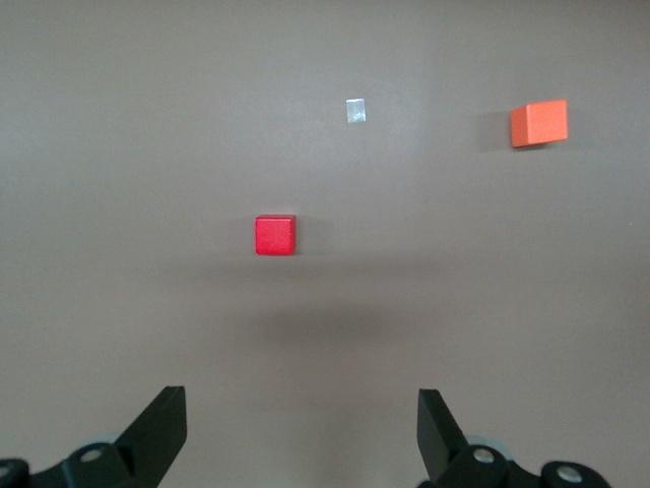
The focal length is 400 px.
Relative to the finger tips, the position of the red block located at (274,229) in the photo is higher.
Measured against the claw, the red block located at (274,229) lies left.
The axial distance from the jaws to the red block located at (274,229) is 35.7 cm.
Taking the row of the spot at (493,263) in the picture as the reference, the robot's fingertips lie below it.
